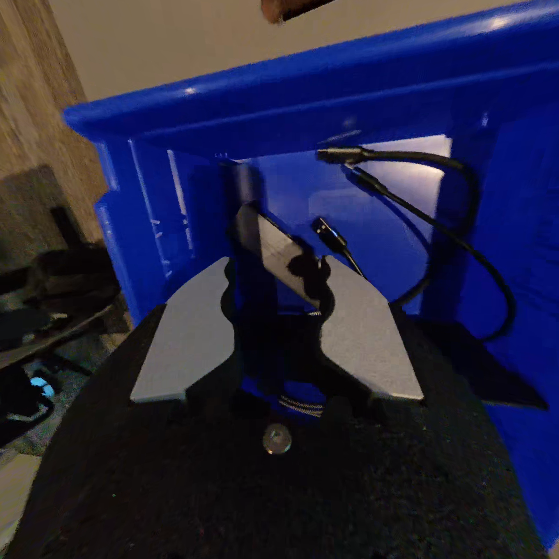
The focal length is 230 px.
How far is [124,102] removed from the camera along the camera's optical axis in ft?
0.278

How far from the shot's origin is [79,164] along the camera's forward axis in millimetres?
1099

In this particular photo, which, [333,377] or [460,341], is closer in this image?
[333,377]

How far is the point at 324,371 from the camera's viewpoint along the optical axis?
0.072 meters

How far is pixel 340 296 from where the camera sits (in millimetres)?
97

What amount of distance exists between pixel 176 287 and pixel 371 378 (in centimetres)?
12.3

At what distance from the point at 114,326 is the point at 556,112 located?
1766 millimetres

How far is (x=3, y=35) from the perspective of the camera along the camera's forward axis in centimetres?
95.7

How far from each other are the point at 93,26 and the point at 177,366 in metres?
0.252

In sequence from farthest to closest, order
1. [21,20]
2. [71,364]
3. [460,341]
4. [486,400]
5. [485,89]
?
[71,364] → [21,20] → [460,341] → [486,400] → [485,89]

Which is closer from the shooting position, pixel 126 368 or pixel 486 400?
pixel 126 368

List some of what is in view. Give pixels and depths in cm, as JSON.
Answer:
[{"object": "blue plastic bin", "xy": [302, 100], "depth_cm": 9.0}]

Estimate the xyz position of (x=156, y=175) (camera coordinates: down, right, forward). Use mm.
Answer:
(-57, -68, 129)

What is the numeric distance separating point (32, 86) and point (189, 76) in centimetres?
147.6

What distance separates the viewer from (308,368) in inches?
5.70

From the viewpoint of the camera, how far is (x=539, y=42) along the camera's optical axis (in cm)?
6.4

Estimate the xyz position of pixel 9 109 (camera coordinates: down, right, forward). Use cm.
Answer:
(-78.0, -123.4, 107.3)

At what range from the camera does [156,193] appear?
0.425ft
